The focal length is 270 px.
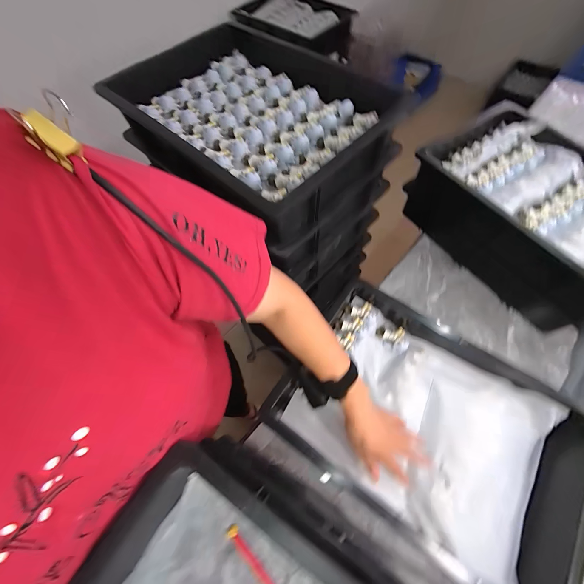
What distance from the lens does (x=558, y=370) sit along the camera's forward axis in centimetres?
52.8

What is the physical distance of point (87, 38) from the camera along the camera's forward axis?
0.498 m

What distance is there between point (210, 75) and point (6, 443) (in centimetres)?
70.1

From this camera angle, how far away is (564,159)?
591 mm

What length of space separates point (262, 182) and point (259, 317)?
0.694ft

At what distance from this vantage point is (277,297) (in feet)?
1.094

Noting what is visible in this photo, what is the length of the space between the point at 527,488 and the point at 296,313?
465 millimetres

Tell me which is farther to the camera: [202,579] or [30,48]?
[30,48]

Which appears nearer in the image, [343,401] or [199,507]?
[199,507]

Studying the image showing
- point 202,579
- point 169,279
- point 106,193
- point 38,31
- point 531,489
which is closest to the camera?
point 106,193

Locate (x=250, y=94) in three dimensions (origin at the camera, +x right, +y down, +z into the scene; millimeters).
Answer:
(-82, -396, 546)

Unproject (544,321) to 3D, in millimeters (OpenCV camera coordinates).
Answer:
(489, 56, 529)

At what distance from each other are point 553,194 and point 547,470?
0.510 meters

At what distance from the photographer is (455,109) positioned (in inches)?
23.57

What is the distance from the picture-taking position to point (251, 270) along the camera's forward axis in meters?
0.275

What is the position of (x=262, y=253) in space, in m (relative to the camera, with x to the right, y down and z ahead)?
(-0.033, -0.041, 0.297)

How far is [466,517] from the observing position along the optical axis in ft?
1.306

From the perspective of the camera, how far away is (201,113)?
20.55 inches

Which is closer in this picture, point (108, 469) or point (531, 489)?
point (108, 469)

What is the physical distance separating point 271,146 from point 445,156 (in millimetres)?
437

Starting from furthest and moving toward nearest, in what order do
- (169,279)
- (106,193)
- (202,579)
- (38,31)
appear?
(38,31)
(202,579)
(169,279)
(106,193)

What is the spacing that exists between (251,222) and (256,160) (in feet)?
0.618

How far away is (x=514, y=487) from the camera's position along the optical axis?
0.423 m
